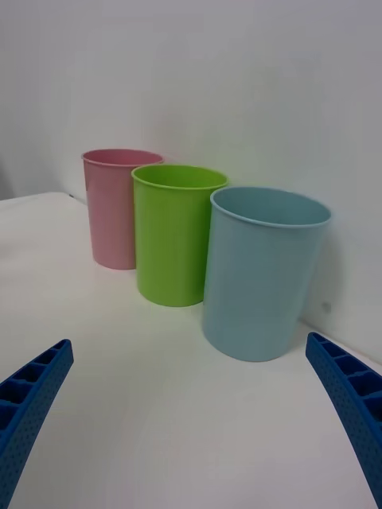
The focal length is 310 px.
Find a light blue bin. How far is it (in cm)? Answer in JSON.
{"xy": [262, 258], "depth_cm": 38.2}
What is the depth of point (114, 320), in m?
0.526
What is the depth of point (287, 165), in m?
0.496
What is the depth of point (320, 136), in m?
0.450
